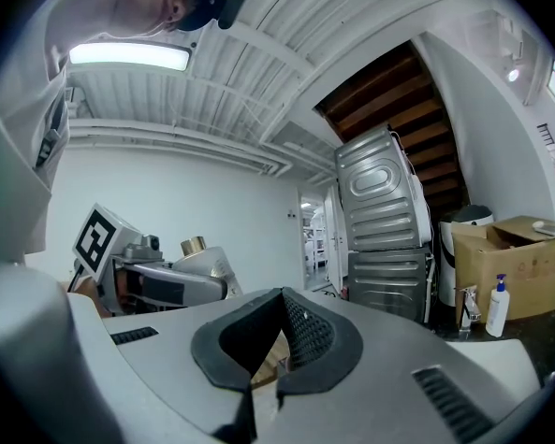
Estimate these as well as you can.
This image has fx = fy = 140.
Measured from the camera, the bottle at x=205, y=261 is 0.13 m away.
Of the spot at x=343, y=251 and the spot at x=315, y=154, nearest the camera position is the spot at x=315, y=154.
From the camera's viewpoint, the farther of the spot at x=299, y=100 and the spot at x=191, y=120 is the spot at x=191, y=120.
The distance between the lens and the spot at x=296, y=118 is 1.39 m.
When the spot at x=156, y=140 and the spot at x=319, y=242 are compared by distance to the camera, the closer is the spot at x=156, y=140.
